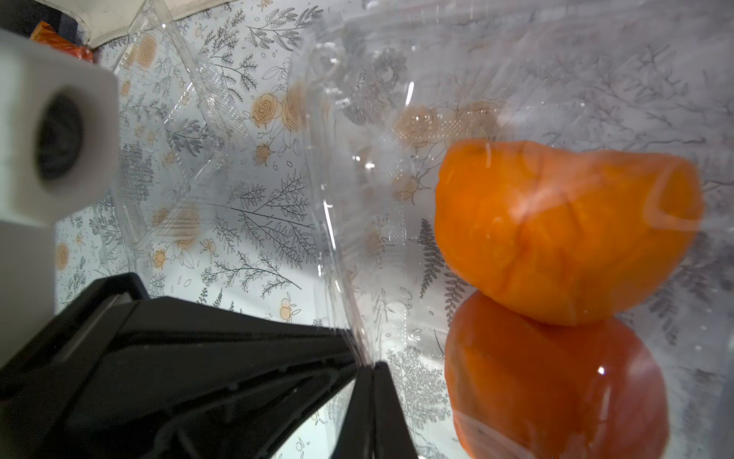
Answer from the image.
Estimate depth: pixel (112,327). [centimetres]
Approx. 7.8 cm.
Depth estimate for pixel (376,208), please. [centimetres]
Approx. 18.7 cm.
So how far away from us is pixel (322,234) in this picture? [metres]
Approx. 0.204 m.
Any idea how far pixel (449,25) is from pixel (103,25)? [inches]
Approx. 17.8 in.
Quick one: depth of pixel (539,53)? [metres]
Approx. 0.153 m.
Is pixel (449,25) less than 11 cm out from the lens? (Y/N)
N.
